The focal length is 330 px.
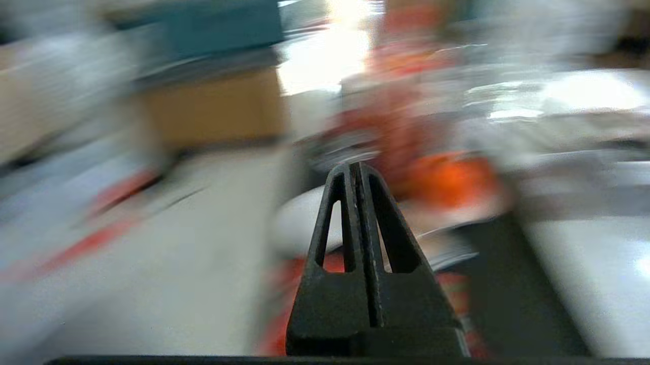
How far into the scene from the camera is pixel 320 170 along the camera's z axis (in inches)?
20.83

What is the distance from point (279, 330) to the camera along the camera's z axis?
0.340 meters

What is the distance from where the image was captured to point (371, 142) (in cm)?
43.4

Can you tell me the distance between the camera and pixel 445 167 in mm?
405

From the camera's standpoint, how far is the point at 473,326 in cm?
31.4

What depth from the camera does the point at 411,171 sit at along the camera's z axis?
1.365 feet

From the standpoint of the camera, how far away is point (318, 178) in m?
0.515

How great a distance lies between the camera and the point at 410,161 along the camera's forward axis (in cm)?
41.5
